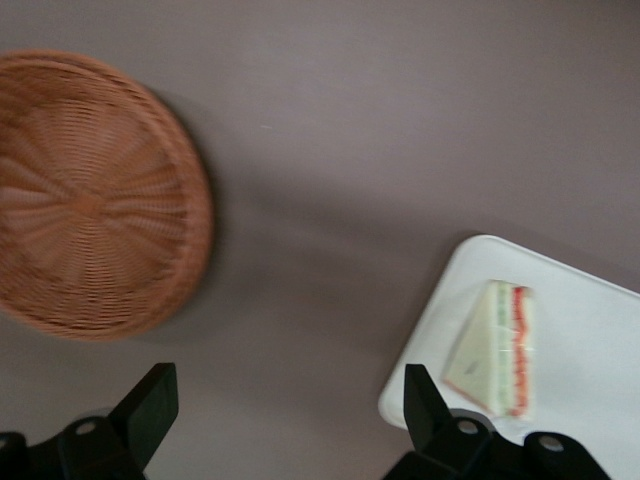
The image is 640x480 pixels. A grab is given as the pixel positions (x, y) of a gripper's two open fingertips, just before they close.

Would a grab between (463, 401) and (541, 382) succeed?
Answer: Yes

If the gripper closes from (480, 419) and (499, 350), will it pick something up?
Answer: Yes

